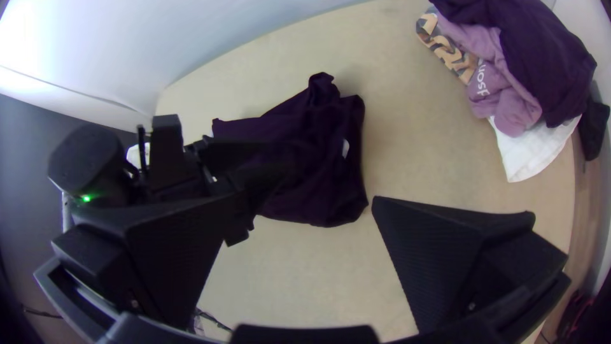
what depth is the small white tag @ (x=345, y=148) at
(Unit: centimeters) 32.5 centimeters, roughly.
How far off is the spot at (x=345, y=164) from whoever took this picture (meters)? Approximately 0.324 meters.
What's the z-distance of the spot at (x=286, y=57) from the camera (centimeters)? About 44.2 centimeters.
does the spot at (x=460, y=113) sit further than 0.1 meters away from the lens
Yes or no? Yes.
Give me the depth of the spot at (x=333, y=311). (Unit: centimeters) 29.9 centimeters from the camera.
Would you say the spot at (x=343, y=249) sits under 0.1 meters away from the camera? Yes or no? No.
